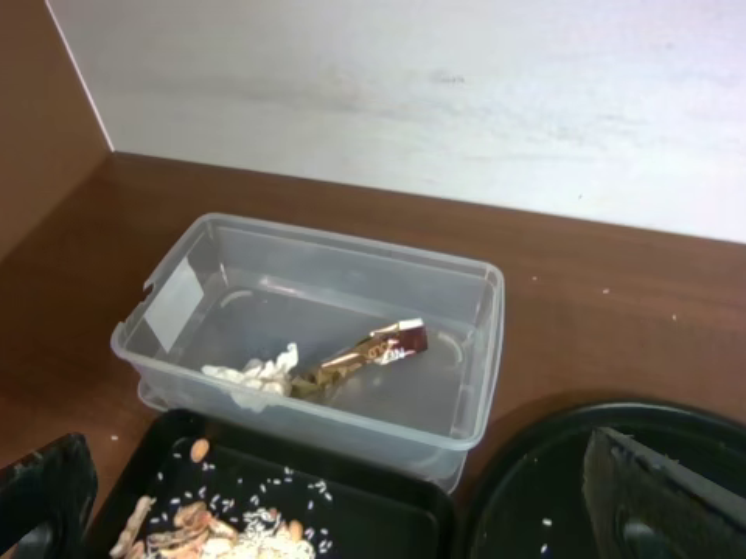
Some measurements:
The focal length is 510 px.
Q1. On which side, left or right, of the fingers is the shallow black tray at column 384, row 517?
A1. Right.

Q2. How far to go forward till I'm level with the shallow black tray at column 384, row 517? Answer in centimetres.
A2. 21.8cm.

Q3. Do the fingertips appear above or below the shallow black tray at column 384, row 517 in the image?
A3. Above.

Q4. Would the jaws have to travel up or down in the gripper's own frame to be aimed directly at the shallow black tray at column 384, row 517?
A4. Down.

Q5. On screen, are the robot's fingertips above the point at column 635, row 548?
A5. Yes.

